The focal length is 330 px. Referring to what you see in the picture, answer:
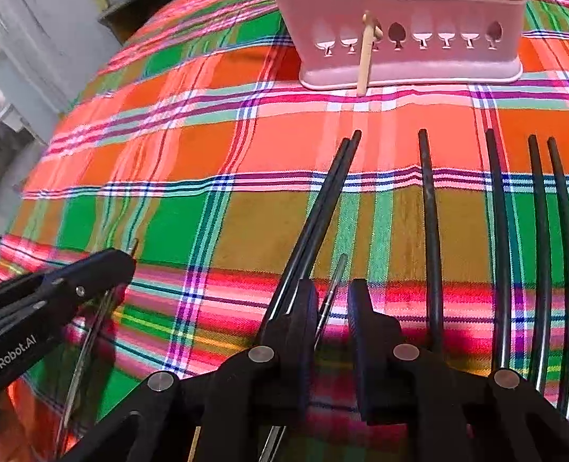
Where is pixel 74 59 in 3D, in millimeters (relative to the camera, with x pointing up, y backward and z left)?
(656, -983, 884)

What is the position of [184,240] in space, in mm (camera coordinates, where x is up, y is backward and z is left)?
(-6, -169, 54)

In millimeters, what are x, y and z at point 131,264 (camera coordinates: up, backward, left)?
(-20, -174, 89)

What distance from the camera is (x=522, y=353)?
0.09 meters

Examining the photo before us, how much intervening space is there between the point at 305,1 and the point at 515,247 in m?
0.16

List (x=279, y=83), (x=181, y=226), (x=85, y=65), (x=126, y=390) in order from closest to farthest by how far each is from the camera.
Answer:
(x=126, y=390), (x=181, y=226), (x=279, y=83), (x=85, y=65)

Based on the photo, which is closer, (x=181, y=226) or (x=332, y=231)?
(x=332, y=231)

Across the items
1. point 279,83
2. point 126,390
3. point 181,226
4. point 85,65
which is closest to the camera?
point 126,390

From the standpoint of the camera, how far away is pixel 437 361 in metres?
0.07

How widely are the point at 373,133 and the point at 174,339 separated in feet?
0.47

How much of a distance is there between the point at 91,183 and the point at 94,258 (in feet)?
0.35

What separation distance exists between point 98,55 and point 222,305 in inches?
57.25

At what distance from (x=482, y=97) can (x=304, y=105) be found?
0.10 m

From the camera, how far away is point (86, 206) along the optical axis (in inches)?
8.77

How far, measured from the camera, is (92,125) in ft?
0.95

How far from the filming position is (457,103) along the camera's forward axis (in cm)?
14.6

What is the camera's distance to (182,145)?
0.21 metres

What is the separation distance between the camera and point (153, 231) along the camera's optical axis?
18.2 cm

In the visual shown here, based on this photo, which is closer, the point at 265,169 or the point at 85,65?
the point at 265,169

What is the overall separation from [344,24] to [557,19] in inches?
7.17

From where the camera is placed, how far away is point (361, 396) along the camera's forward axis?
0.237ft

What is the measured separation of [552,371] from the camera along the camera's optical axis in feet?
0.27

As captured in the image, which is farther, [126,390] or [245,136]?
[245,136]
